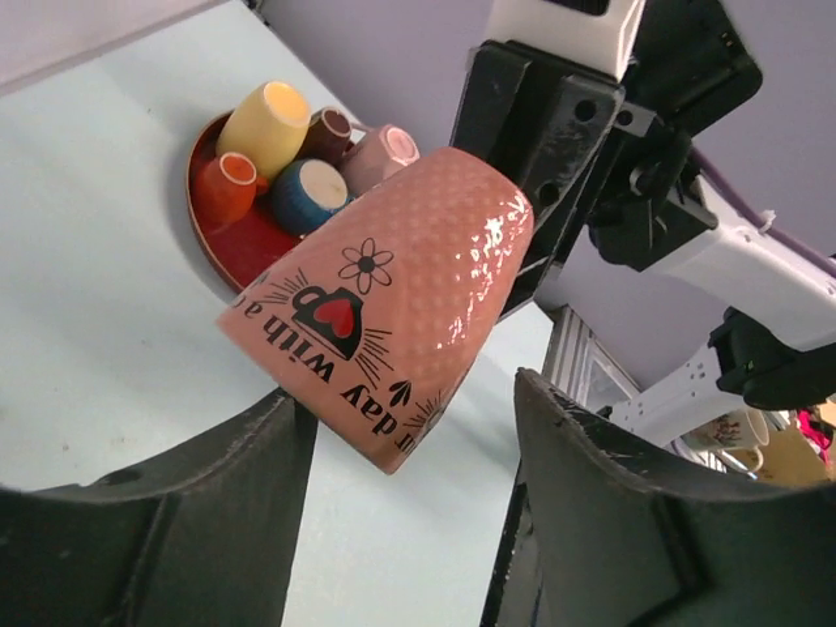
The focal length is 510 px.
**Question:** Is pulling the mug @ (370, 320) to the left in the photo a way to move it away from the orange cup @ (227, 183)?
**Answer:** no

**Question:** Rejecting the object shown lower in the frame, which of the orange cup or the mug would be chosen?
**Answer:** the orange cup

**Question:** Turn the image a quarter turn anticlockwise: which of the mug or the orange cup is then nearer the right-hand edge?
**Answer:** the mug

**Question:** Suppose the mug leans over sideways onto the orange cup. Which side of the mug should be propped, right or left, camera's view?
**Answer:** left

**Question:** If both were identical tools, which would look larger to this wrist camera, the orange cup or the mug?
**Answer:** the mug

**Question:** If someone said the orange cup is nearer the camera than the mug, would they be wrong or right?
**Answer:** wrong

